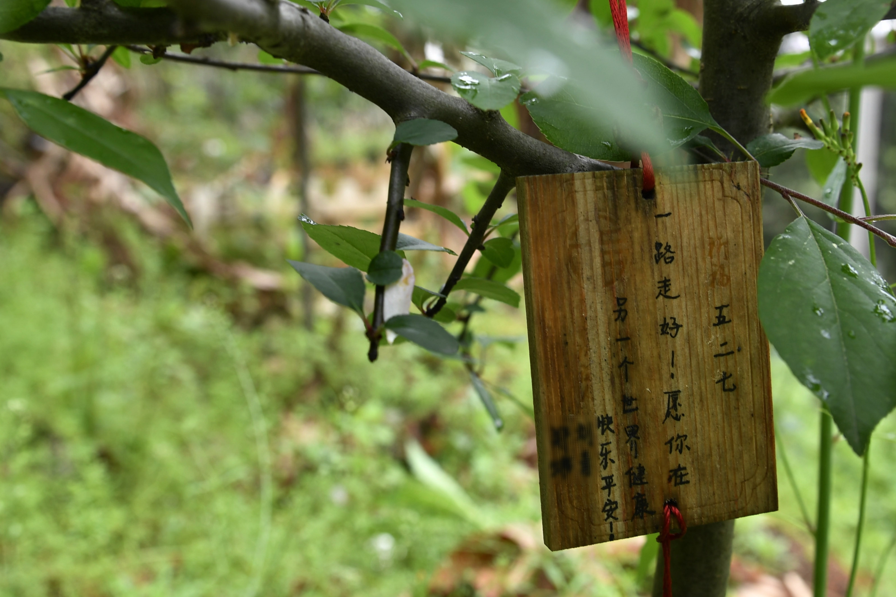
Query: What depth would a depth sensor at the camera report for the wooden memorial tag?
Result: Approx. 30.9 cm.
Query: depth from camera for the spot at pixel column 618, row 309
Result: Approx. 30.4 cm.
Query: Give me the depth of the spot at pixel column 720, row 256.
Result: Approx. 30.9 cm.
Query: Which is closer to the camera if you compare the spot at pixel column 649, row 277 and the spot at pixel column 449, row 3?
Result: The spot at pixel column 449, row 3.
